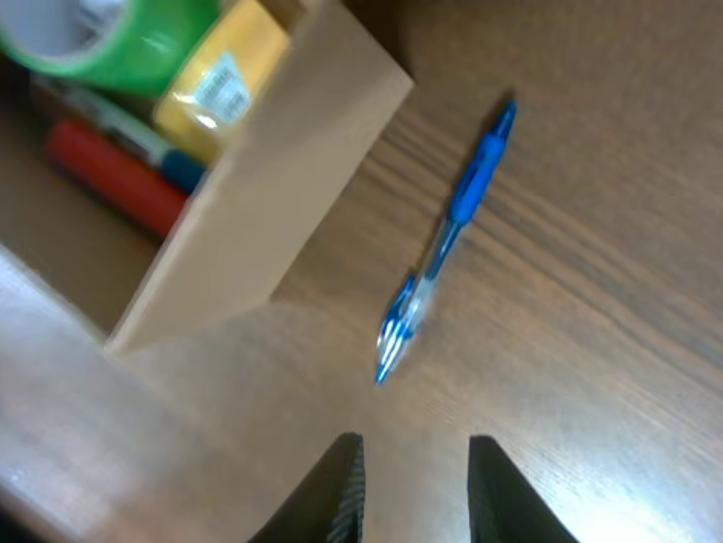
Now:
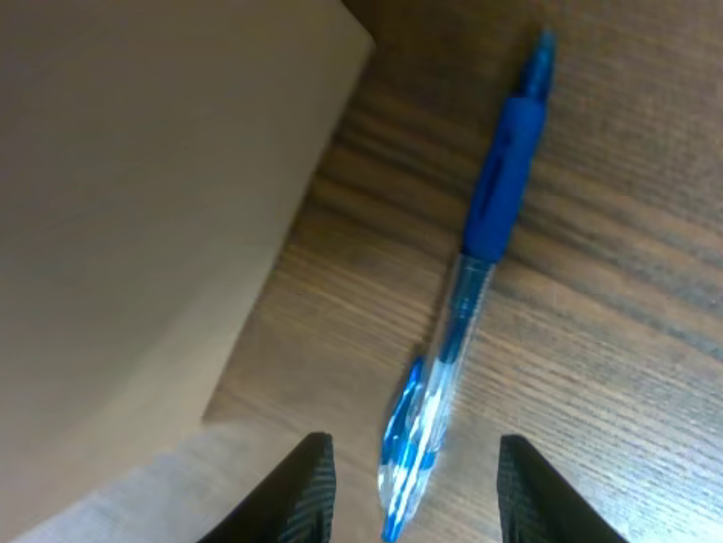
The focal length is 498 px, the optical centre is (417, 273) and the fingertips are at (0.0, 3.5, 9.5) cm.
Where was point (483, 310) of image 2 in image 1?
[453, 253]
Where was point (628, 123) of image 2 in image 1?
[551, 159]
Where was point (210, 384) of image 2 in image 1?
[279, 275]
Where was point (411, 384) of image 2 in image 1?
[405, 291]
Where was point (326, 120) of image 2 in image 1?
[377, 125]
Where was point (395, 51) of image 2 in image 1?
[425, 91]
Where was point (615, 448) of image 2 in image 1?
[517, 343]
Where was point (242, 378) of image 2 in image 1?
[300, 275]
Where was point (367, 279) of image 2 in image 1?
[387, 224]
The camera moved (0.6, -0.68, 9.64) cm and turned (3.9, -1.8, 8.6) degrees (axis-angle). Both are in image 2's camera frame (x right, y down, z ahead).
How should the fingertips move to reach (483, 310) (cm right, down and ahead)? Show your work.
Same point in image 1: (453, 253)
Lens distortion: small
Without the rotation = (453, 253) rotated by (-3.9, 1.8, -8.6) degrees = (468, 280)
Parallax in y = 280 − 310 = -30 px
Pixels from centre = 280 − 273 = 7 px
Depth = (focal length × move down − pixels from centre × move ahead) / parallax = (498 × (-0.68) − 7 × 9.64) / (-30) = (-338.64 − 67.48) / (-30) = -406.12 / (-30) = 13.5 cm
Right of the camera = (x − centre x) × depth / focal length = (483 − 417) × 13.5 / 498 = 1.8 cm
Down from the camera = (y − centre y) × depth / focal length = (310 − 273) × 13.5 / 498 = 1.0 cm
Offset = (right, down, depth) − fingertips = (1.8, 1.0, 13.5) − (0.0, 3.5, 9.5) = (1.8, -2.5, 4.0) cm
Would the fingertips close on that exact spot? no
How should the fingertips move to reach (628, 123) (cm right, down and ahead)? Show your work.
Same point in image 1: (551, 159)
Lens distortion: small
Without the rotation = (551, 159) rotated by (-3.9, 1.8, -8.6) degrees = (550, 174)
Parallax in x = 550 − 628 = -78 px
Pixels from centre = 550 − 417 = 133 px
Depth = (focal length × move right − pixels from centre × move ahead) / parallax = (498 × 0.6 − 133 × 9.64) / (-78) = (298.8 − 1282.12) / (-78) = -983.32 / (-78) = 12.6 cm
Right of the camera = (x − centre x) × depth / focal length = (628 − 417) × 12.6 / 498 = 5.3 cm
Down from the camera = (y − centre y) × depth / focal length = (123 − 273) × 12.6 / 498 = -3.8 cm
Offset = (right, down, depth) − fingertips = (5.3, -3.8, 12.6) − (0.0, 3.5, 9.5) = (5.3, -7.3, 3.1) cm
Would the fingertips close on that exact spot? no
